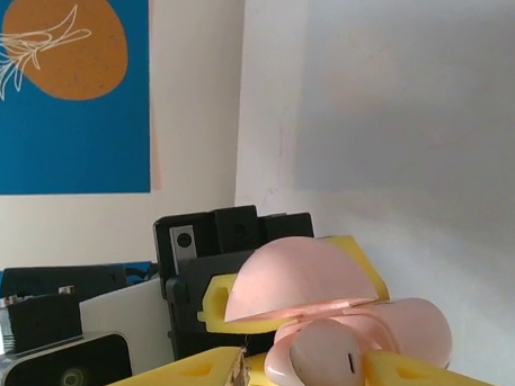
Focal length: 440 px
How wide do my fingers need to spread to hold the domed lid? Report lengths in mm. Approximately 18 millimetres.
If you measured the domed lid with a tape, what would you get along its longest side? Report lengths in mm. Approximately 32 millimetres.
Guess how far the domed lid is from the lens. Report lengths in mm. Approximately 97 millimetres.
